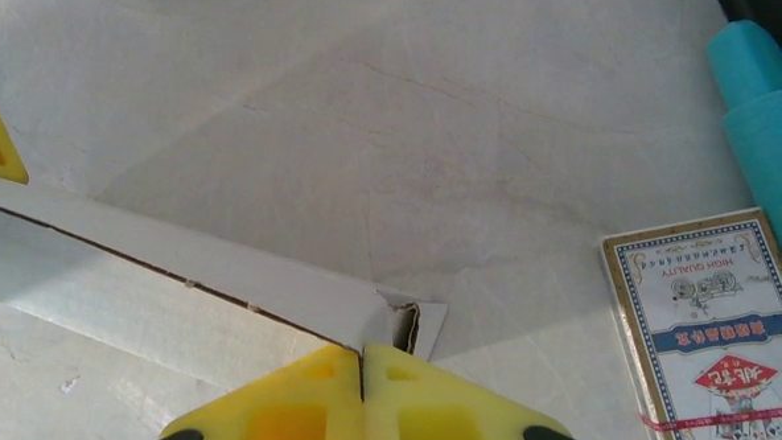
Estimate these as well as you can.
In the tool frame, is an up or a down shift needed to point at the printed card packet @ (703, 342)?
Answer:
down
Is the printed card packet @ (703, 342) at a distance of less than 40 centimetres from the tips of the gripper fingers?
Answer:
yes
